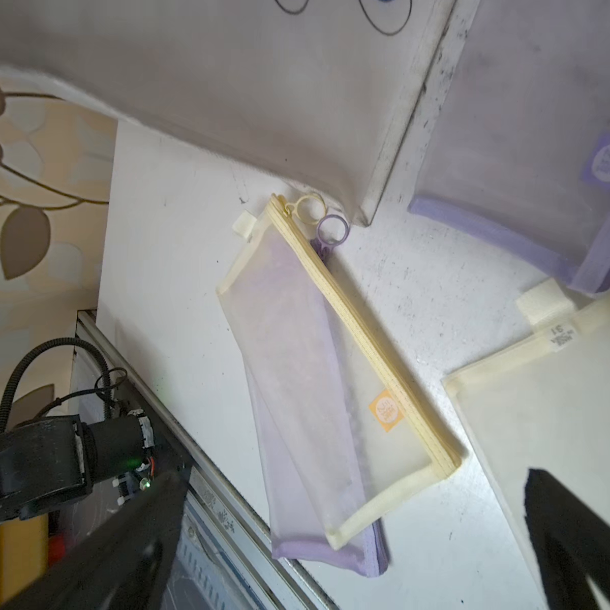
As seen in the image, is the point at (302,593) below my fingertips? yes
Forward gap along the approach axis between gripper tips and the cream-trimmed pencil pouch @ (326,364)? 156 mm
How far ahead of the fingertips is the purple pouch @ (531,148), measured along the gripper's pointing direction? 135 mm
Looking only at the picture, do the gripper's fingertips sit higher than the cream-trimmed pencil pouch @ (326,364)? no
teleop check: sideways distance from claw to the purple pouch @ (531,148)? right: 98 mm
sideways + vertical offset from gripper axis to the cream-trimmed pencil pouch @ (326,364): left: 17 mm; down: 74 mm
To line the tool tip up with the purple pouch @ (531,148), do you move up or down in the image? up
